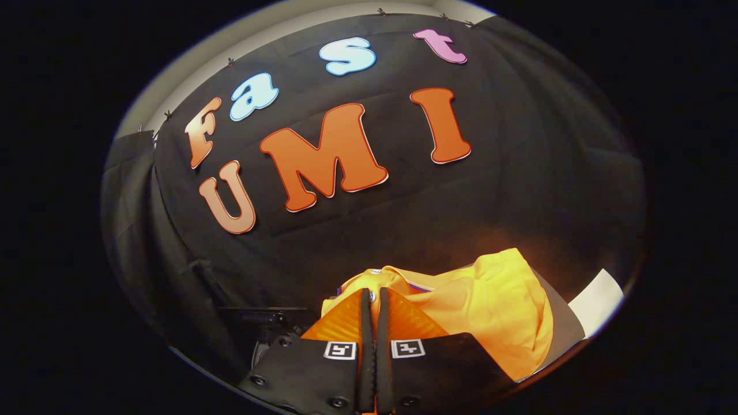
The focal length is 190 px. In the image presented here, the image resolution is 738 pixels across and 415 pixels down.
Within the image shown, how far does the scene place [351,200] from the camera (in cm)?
63.5

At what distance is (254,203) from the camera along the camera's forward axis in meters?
0.628

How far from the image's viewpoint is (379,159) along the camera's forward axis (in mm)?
589

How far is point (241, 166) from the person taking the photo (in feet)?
1.880

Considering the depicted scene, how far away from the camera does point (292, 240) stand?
685 mm

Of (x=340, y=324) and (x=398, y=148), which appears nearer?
(x=340, y=324)

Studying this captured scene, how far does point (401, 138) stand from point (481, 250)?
638 millimetres

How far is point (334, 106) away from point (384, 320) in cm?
65.7

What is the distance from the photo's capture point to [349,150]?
0.575m

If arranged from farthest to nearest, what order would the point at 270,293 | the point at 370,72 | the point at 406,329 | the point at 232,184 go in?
the point at 270,293, the point at 232,184, the point at 370,72, the point at 406,329

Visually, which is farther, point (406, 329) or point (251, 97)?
point (251, 97)

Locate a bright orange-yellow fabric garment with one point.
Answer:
(490, 305)

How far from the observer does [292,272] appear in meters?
0.746

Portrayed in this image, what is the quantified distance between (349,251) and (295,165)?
1.382ft

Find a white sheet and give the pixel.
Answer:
(597, 300)

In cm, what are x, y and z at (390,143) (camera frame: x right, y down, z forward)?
(5.1, -25.3, 57.0)

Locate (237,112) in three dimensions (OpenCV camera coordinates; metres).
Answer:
(-0.569, -0.471, 0.493)

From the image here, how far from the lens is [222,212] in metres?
0.639

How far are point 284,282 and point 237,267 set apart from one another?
30.2 cm
